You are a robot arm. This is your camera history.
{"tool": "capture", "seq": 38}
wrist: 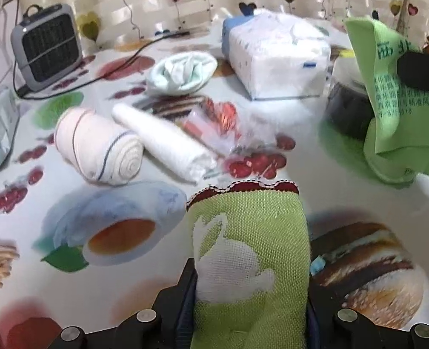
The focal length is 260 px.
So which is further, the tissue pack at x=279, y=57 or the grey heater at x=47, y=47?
The grey heater.
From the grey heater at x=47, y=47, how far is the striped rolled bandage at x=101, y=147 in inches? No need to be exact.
Roughly 12 in.
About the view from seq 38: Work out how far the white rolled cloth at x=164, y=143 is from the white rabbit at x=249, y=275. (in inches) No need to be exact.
Roughly 5 in.
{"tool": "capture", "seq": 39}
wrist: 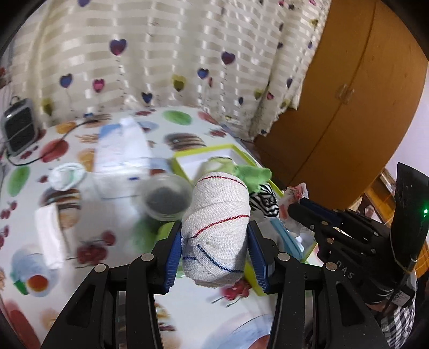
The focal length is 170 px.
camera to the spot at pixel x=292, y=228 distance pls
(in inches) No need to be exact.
Roughly 6 in.
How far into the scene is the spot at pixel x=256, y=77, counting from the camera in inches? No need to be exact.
Roughly 28 in.
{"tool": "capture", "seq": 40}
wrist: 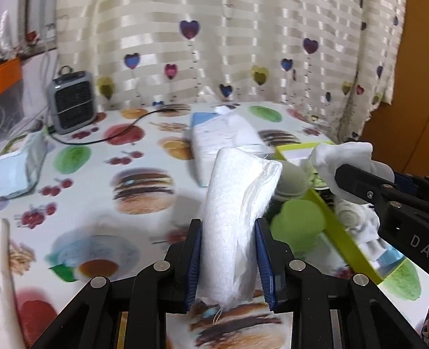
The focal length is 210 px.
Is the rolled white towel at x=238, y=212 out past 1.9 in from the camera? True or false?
True.
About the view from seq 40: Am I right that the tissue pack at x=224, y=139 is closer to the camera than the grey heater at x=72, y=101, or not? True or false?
True.
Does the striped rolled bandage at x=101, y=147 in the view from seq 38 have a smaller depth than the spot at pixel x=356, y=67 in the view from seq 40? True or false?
True.
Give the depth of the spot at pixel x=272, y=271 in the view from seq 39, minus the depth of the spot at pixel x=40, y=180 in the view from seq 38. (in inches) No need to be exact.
-6 in.
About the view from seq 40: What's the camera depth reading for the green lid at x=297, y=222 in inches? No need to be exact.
Roughly 8 in.
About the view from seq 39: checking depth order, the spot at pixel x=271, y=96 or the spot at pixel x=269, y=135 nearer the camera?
The spot at pixel x=271, y=96.
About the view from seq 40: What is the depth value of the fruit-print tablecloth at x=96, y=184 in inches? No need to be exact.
Roughly 12 in.
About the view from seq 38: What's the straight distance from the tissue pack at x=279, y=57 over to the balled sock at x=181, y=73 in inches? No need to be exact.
Roughly 4 in.
